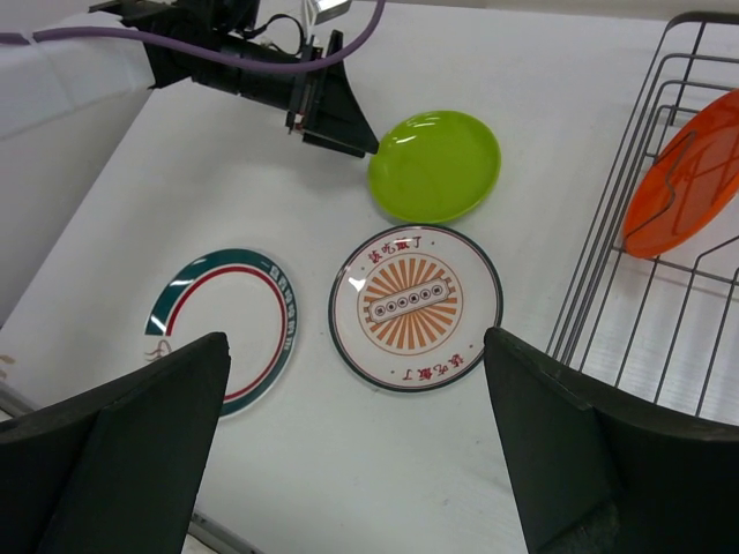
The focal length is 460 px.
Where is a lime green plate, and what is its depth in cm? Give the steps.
Position in the image: (434, 167)
Edges: (370, 166), (499, 166)
Apparent size = 499 - 370 = 129 px
Actual size ≈ 14.8 cm
Depth = focal length × actual size / apparent size = 460 × 14.8 / 129 = 52.8 cm
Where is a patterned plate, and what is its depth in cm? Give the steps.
Position in the image: (417, 294)
Edges: (329, 309), (501, 309)
Apparent size = 501 - 329 = 172 px
Actual size ≈ 17.7 cm
Depth = focal length × actual size / apparent size = 460 × 17.7 / 172 = 47.3 cm
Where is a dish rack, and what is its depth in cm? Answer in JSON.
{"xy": [648, 326], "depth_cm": 40.8}
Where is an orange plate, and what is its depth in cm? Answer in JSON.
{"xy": [691, 181], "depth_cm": 36.0}
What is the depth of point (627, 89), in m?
0.498
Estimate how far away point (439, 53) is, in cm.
59.1
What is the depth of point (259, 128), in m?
0.630
